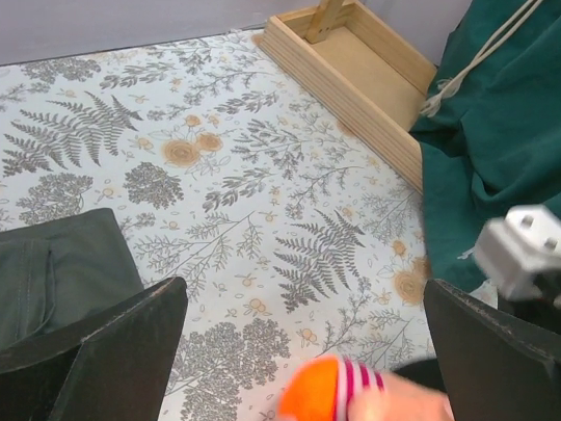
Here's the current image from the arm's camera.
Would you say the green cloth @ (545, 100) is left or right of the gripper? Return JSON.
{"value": "right"}
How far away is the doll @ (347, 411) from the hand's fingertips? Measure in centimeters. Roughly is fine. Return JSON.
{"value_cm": 17}
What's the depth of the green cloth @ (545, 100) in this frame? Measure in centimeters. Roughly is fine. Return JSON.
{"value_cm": 46}
